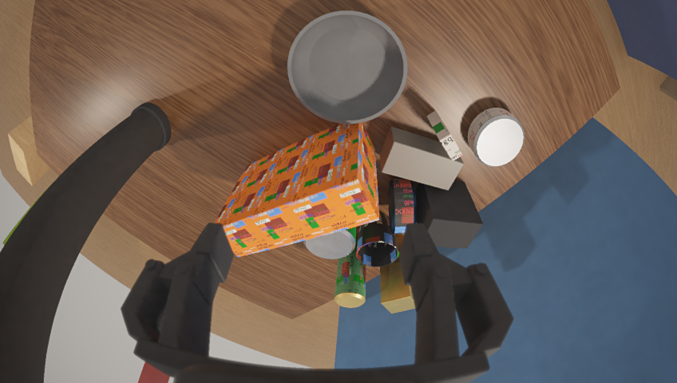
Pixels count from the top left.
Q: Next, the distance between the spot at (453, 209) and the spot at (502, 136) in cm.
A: 12.6
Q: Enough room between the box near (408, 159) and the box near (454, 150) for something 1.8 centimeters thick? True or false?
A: false
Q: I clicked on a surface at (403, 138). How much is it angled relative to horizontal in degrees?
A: 90
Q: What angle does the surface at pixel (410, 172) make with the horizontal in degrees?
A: 0
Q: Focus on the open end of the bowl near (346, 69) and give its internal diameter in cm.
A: 12.9
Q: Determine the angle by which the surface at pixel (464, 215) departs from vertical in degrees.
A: 0
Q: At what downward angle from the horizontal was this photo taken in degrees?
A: 51
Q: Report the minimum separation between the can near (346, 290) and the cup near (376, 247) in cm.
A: 1.4
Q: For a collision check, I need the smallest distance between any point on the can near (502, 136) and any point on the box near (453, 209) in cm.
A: 5.5
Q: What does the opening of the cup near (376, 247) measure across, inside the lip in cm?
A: 6.6
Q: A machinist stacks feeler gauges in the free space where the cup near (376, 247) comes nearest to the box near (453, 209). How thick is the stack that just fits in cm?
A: 4.5
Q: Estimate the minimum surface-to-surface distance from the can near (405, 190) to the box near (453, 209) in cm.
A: 0.7
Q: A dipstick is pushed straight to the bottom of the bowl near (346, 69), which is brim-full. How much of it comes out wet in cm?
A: 3.3
